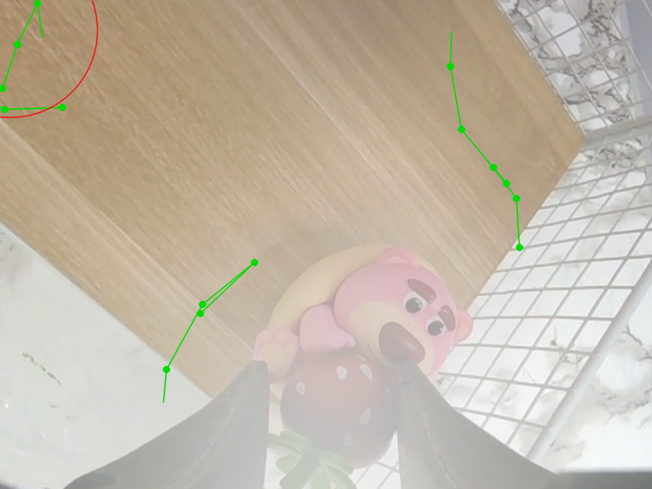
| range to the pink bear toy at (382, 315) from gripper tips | 2.1 centimeters |
